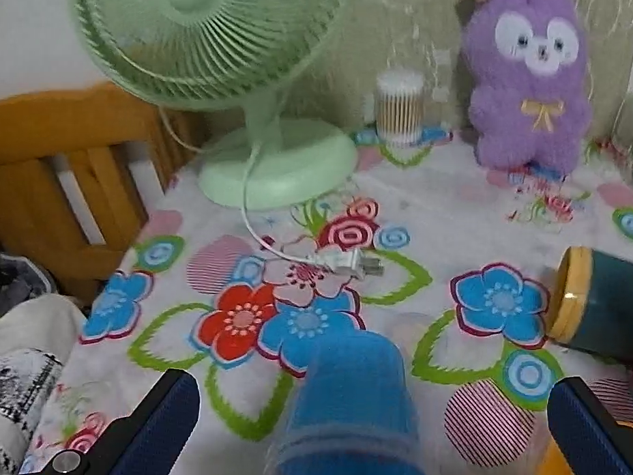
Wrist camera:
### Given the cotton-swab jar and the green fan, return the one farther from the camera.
cotton-swab jar

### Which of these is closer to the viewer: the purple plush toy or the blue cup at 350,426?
blue cup

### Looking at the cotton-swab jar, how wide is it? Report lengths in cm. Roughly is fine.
5

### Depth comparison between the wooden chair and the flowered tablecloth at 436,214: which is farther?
wooden chair

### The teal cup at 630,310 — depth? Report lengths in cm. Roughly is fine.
22

